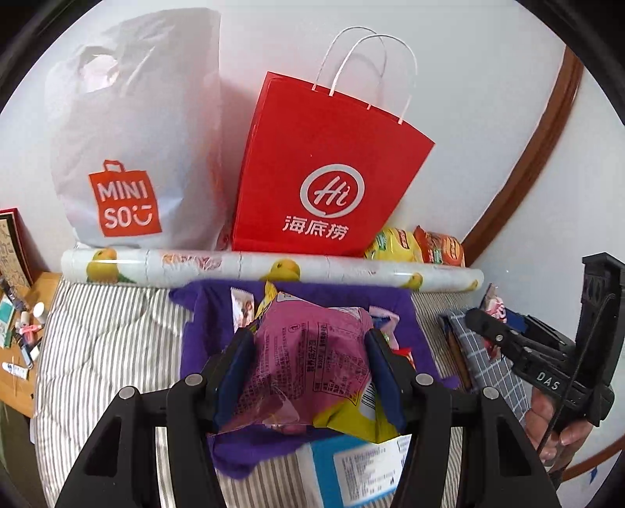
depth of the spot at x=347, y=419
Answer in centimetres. 8.9 cm
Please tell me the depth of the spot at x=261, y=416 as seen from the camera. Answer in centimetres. 8.8 cm
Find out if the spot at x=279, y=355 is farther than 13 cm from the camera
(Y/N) N
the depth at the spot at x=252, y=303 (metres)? 0.299 m
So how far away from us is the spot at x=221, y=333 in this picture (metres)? 0.281 m
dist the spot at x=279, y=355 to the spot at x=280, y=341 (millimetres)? 6 mm
